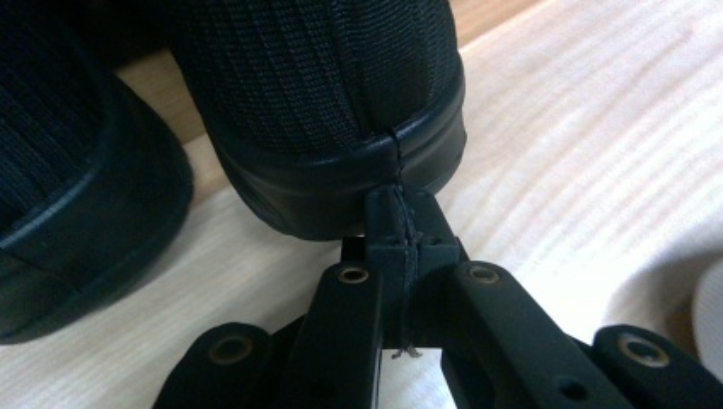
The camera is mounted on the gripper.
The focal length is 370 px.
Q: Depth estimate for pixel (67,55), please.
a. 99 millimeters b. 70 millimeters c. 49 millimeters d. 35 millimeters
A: a
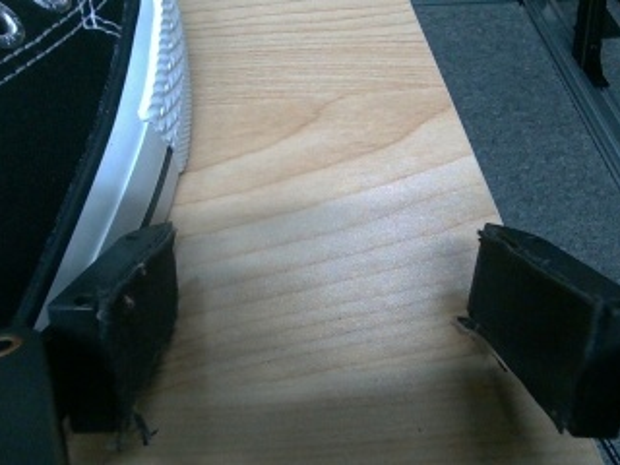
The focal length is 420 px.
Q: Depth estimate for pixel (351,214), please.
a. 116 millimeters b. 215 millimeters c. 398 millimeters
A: a
